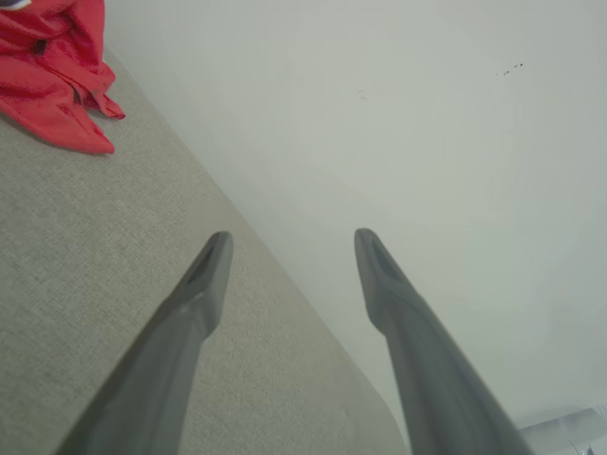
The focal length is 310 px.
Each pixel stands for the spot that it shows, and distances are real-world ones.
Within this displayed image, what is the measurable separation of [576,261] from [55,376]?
0.99 meters

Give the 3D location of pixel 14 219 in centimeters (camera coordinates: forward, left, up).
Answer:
(17.3, 16.7, 0.4)

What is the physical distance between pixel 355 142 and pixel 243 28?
0.28 meters

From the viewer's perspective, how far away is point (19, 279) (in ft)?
0.54

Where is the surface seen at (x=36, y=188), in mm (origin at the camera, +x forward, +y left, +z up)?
(193, 171, 25)

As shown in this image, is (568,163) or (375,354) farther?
(375,354)

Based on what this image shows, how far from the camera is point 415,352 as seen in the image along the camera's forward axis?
67mm

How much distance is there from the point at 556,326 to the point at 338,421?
2.601 feet

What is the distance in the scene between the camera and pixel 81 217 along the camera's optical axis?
0.696ft

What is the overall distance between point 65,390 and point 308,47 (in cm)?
55.5

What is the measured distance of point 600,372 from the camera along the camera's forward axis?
91.4 cm

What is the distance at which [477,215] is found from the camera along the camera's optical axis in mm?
674

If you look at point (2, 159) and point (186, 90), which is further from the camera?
point (186, 90)

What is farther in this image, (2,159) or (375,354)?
(375,354)

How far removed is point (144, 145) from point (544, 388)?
129.5cm

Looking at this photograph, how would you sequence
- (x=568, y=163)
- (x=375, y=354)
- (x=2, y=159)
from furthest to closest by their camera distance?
(x=375, y=354)
(x=568, y=163)
(x=2, y=159)

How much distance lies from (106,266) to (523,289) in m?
0.91

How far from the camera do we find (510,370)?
0.92 metres

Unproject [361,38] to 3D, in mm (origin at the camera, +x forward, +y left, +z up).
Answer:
(516, -100, 326)

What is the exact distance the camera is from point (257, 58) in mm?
529

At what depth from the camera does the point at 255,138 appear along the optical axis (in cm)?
59.2

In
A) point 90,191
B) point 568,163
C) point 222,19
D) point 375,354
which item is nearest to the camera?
point 90,191

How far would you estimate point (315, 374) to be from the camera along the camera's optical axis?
16.13 inches
